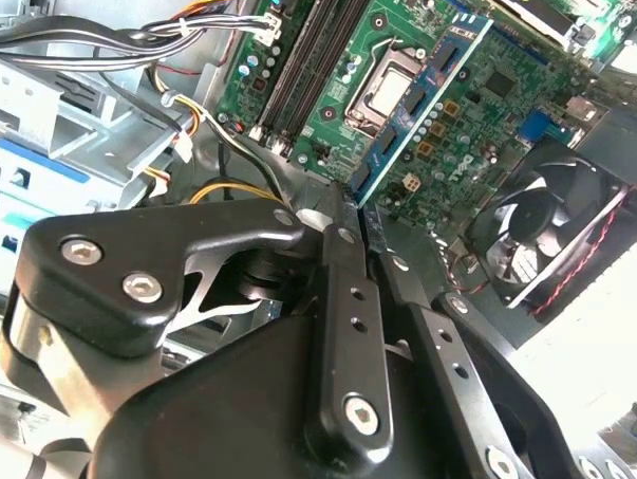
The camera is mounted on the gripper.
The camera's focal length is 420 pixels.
- camera-nearest of the point at [488, 268] and the point at [62, 294]: the point at [62, 294]
- the point at [538, 288] distance from viewpoint: 244 millimetres
- the point at [259, 457] z-depth: 60 millimetres
- depth to the point at [462, 126]: 337 millimetres
- depth reading for the point at [137, 259]: 80 millimetres
- the point at [521, 329] z distance from camera: 259 millimetres
- the point at [259, 457]–the point at [462, 126] distance: 327 millimetres
